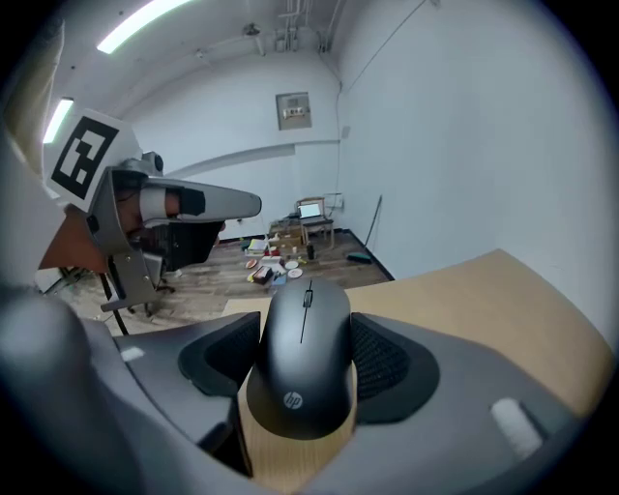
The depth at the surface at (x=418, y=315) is 0.23 meters.
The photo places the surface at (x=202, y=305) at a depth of 1.18 meters.
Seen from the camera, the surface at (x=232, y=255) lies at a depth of 1.90 meters.
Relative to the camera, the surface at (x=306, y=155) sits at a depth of 1.94 meters.
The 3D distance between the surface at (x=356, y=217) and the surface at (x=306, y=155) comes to 1.16 meters.
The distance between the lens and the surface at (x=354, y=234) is 1.91 meters.
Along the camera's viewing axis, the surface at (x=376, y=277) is 1.27 meters out.
